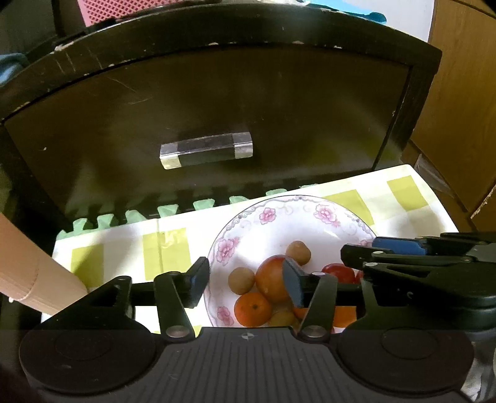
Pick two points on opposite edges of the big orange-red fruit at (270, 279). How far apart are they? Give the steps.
Real span ≈ 4.1 cm
Edges: (268, 257), (273, 303)
Span in pixels = √((273 − 268)² + (303 − 257)²) = 46 px
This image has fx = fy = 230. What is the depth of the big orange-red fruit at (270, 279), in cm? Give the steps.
Depth = focal length × real span ÷ span in pixels = 230 × 4.1 ÷ 46 = 20.5 cm
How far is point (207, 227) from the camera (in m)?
0.263
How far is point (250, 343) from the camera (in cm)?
5.6
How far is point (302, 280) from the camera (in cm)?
11.5
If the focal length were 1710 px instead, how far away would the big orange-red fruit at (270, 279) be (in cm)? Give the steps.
Depth = focal length × real span ÷ span in pixels = 1710 × 4.1 ÷ 46 = 152.4 cm
